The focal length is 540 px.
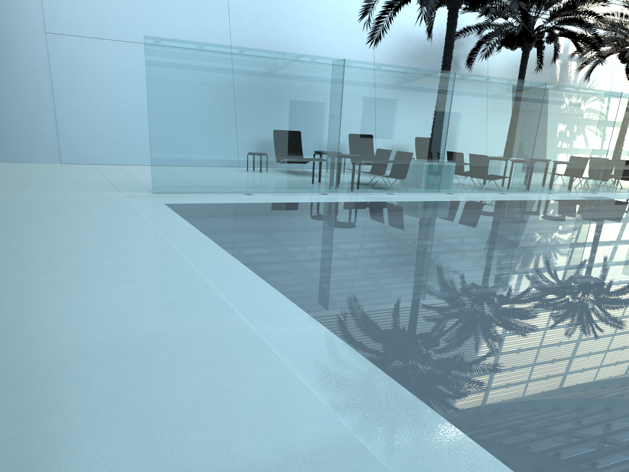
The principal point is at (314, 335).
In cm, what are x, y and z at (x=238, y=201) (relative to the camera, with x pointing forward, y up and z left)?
(1008, 253, 144)

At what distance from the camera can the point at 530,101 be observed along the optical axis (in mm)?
13217

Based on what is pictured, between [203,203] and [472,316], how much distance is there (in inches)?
256

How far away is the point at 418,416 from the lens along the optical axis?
9.56 feet

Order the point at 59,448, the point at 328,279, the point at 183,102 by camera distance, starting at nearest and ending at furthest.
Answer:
the point at 59,448
the point at 328,279
the point at 183,102

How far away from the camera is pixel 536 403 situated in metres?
3.15

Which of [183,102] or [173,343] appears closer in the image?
[173,343]

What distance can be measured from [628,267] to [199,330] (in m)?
5.61

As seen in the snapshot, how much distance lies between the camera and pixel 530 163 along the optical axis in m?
13.9

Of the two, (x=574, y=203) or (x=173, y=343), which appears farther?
(x=574, y=203)

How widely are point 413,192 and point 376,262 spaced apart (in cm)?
715

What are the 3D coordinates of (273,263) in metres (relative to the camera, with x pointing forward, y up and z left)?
(5.86, 0.78, 0.45)

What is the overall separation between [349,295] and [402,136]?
8.38m

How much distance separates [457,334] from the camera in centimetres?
414

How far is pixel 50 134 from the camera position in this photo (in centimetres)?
1436

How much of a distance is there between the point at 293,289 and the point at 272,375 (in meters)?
1.92

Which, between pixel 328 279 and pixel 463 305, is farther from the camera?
pixel 328 279

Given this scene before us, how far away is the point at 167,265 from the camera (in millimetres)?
5378

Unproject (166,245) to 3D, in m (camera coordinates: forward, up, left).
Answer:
(6.21, 1.04, 1.72)

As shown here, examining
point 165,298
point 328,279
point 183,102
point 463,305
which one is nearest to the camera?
point 165,298

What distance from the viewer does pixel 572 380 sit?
137 inches

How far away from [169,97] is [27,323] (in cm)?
734

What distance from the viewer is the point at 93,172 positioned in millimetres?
13028
